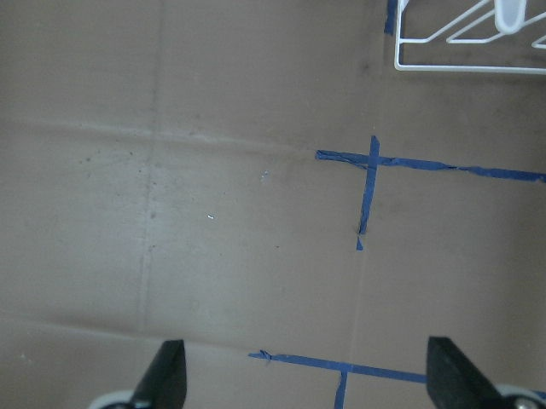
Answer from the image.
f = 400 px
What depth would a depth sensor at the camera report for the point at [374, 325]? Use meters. 0.456m, roughly.
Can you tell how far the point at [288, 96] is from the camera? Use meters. Depth: 0.443m.
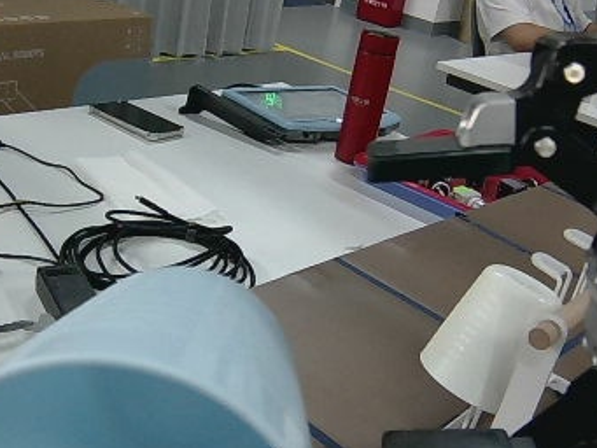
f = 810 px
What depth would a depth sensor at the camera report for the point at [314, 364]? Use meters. 0.706m, roughly.
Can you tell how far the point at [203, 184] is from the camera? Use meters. Depth: 1.194m.
